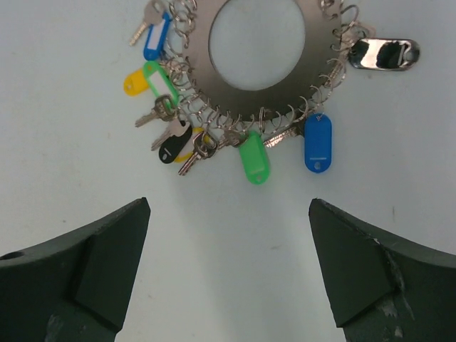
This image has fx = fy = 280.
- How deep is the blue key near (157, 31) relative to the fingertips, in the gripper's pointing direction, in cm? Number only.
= 21
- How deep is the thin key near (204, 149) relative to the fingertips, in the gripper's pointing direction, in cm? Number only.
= 11
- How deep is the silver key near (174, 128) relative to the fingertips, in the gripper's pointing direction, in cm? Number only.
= 13
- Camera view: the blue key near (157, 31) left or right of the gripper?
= left
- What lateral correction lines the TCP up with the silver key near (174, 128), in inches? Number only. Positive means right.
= -2
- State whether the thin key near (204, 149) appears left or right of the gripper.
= left
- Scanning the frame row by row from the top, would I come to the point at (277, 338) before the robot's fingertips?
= no
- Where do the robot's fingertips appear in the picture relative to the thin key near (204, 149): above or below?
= below
